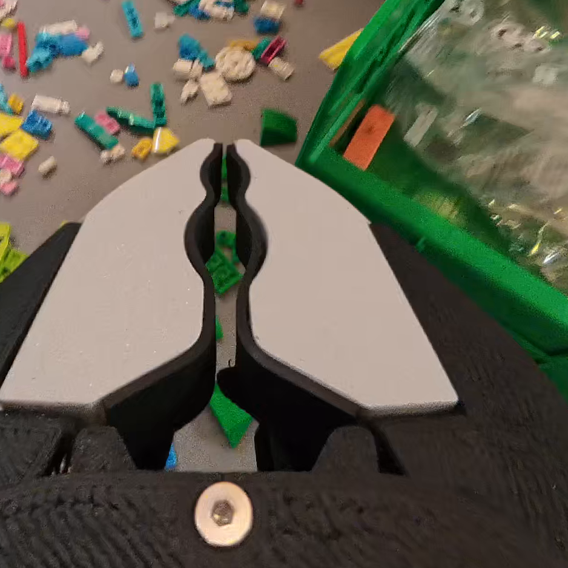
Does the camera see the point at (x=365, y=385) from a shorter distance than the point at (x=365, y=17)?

Yes

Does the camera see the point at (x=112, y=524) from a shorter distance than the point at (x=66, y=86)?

Yes

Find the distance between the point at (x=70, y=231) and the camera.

About 9.0 cm

